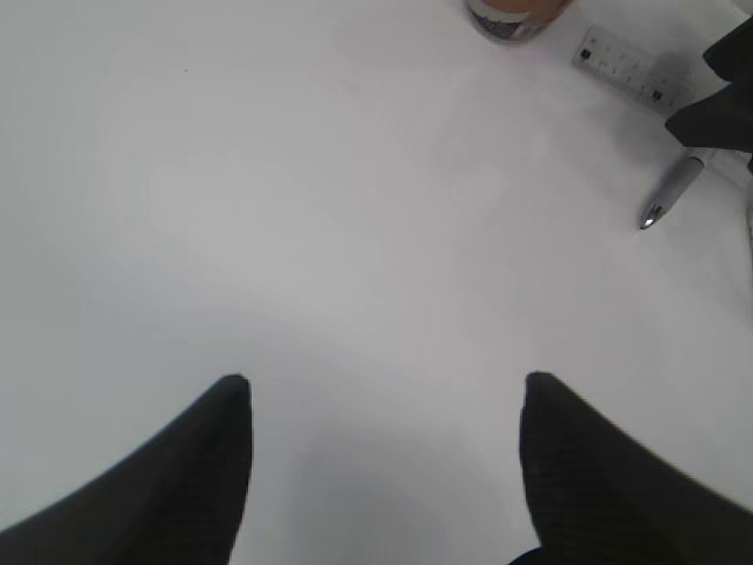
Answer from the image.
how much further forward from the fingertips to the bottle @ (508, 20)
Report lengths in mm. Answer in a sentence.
Along where the gripper points, the separation between its tips and the bottle @ (508, 20) is 237 mm.
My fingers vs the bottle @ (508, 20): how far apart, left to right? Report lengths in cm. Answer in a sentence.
Lining my fingers up with the bottle @ (508, 20) takes a sideways move of 6.7 cm right.
